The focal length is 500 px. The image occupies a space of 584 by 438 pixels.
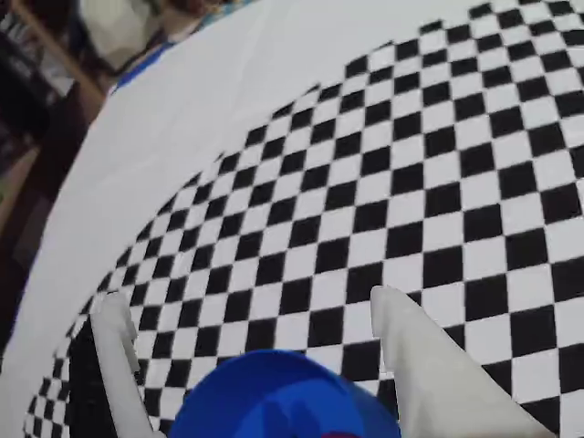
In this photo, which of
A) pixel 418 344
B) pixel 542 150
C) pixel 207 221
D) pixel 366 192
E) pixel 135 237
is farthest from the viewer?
pixel 135 237

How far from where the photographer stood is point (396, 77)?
12.88 inches

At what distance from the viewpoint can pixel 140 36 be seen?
115.0cm

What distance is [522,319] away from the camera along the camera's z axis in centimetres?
18.9

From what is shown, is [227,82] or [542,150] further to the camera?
[227,82]

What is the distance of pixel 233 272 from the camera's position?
0.301 m

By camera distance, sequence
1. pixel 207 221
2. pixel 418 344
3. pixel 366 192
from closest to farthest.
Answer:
pixel 418 344
pixel 366 192
pixel 207 221

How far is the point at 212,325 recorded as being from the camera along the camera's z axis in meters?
0.285

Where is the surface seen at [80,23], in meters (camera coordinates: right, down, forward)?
(-0.653, -0.508, 1.068)

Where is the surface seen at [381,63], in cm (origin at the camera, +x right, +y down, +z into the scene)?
(3.9, -11.0, 34.5)

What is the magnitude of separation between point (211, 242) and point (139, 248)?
0.291ft

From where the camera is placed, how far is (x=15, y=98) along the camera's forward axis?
41.46 inches

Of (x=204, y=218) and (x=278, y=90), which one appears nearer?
(x=204, y=218)

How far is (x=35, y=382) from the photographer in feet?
1.209

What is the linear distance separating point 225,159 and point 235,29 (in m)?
0.230

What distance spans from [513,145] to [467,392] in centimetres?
19.6

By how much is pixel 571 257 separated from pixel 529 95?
10.7 centimetres

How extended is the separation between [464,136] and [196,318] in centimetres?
19.2

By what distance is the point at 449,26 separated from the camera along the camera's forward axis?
331 millimetres

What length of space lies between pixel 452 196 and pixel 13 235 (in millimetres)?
1184

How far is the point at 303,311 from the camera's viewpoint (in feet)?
0.837

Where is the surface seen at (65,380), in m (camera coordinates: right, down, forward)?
(-0.220, 0.139, 0.341)

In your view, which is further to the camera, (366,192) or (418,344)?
(366,192)
